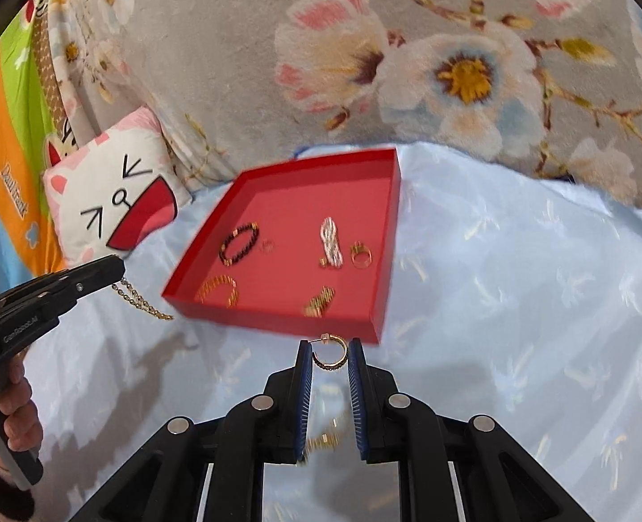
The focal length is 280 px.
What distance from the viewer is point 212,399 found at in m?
0.215

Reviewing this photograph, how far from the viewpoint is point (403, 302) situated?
0.792 ft

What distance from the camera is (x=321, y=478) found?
14.8 cm

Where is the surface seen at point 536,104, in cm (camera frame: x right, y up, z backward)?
(25.0, 19.4, -21.1)

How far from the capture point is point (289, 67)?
0.318 metres

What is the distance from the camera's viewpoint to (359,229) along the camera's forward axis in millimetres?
315

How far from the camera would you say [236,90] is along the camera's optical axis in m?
0.378

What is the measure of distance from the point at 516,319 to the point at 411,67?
0.979 ft

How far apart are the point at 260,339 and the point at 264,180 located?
0.265 meters

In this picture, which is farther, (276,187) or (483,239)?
(276,187)

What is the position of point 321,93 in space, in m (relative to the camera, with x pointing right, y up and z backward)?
(-0.002, 0.239, -0.340)

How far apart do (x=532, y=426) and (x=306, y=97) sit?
17.98 inches

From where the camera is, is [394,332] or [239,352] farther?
[239,352]

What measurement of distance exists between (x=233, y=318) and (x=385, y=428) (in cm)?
21.2

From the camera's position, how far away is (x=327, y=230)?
319 millimetres

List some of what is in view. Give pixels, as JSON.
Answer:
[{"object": "gold hoop earring", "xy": [329, 352]}, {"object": "red tray", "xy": [386, 267]}, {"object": "gold chain", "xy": [142, 304]}]

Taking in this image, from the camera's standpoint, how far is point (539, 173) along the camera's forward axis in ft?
0.930

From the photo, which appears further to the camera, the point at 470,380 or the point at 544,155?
the point at 544,155
